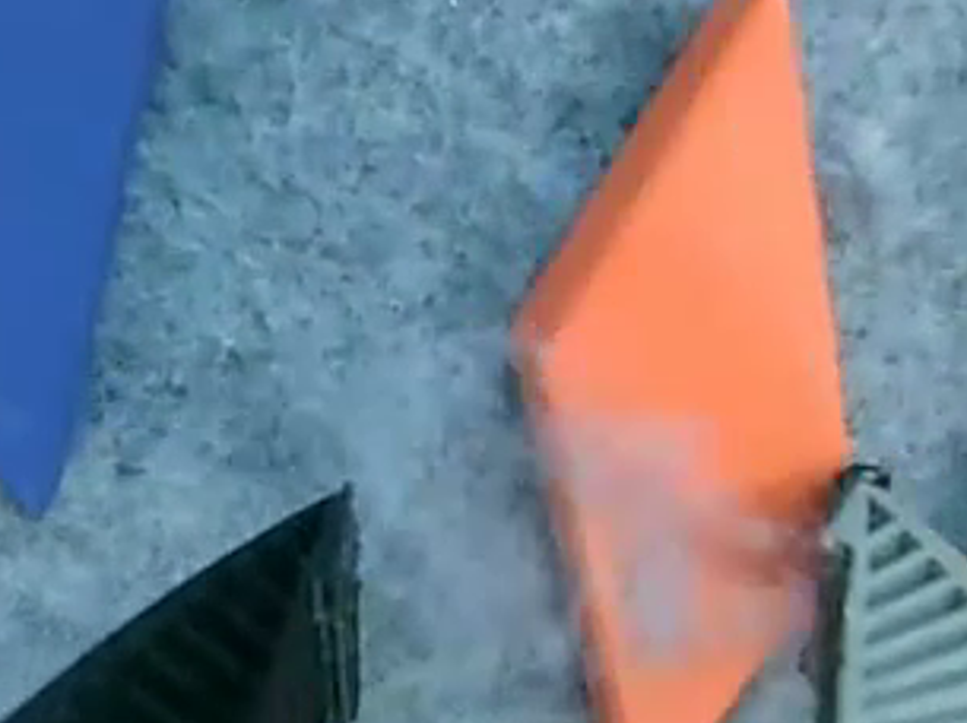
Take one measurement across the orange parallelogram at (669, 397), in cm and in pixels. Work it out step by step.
Real size ≈ 2.5 cm
Opposite edges: (530, 415), (839, 377)
Size in the image = √((839 - 530)² + (415 - 377)²) = 311 px
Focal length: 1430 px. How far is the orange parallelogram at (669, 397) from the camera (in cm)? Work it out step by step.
Depth = focal length · real size / size in the image = 1430 · 2.5 / 311 = 11.5 cm
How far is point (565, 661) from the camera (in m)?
0.130
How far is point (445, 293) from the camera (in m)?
0.118
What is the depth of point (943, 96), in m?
0.114
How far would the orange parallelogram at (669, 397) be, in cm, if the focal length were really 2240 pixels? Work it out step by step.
Depth = focal length · real size / size in the image = 2240 · 2.5 / 311 = 18.0 cm
